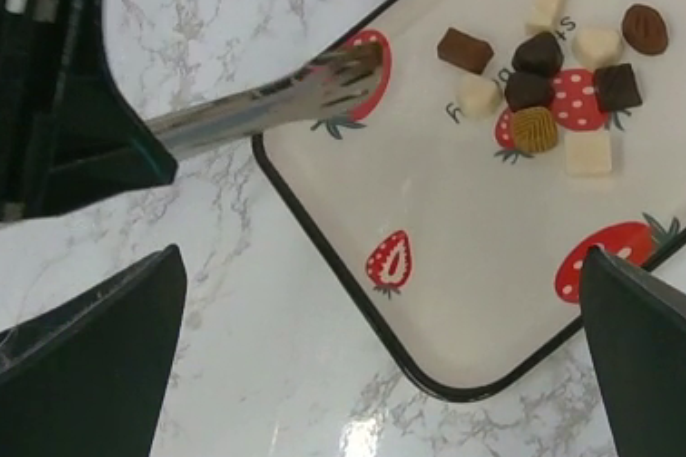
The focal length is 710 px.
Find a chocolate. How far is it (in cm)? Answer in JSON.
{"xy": [460, 49], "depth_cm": 49.1}
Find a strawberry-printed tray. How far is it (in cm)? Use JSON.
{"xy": [456, 236], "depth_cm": 45.3}
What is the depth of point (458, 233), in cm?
45.4
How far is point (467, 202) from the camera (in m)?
0.459
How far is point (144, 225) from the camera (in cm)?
53.1
